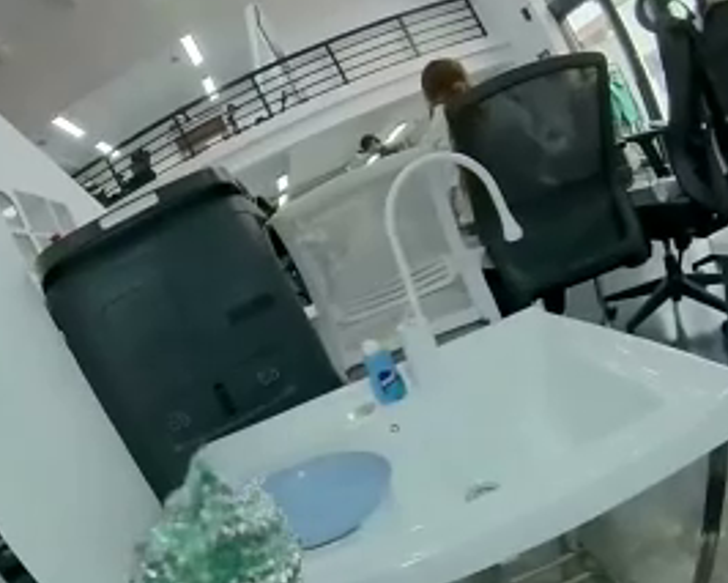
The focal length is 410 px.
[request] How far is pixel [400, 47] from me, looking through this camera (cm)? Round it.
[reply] around 601 cm
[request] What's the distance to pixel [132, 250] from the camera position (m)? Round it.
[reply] around 0.80 m
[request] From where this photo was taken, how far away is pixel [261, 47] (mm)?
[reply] around 5656 mm
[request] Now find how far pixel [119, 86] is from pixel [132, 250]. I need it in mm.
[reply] around 6104 mm
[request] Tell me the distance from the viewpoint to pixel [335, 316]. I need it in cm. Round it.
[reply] around 121 cm
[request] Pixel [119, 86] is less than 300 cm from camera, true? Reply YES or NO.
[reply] NO
